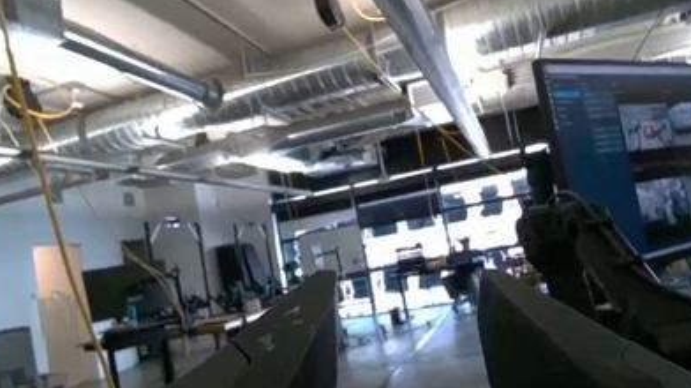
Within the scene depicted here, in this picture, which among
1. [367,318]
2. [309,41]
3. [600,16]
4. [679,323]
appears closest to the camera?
[679,323]

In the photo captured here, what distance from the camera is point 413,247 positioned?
533.7 cm

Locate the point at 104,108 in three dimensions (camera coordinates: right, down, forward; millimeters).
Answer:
(-1984, -703, 4718)

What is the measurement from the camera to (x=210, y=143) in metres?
5.352

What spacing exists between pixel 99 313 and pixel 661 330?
3.916 metres

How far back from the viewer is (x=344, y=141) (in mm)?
5543

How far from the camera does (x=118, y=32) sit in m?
3.828

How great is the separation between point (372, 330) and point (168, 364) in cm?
198.9

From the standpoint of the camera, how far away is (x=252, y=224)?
217.36 inches

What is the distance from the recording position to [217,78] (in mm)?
4527

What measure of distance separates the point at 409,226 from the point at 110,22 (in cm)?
305.4

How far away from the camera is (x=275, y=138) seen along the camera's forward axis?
17.259 ft

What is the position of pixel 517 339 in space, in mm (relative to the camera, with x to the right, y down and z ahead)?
(26, 22, 84)

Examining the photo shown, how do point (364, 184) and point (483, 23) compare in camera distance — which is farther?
point (364, 184)

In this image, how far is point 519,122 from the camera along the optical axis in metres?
5.305

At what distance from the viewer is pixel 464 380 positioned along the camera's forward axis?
158.87 inches

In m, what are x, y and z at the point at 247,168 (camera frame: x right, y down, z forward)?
(-0.962, -0.248, 5.629)

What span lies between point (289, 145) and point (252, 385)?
5.295m

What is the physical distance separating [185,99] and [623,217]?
3958mm

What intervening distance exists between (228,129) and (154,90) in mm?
748

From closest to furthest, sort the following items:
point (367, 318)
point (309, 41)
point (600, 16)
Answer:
1. point (600, 16)
2. point (309, 41)
3. point (367, 318)

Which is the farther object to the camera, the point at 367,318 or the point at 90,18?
the point at 367,318
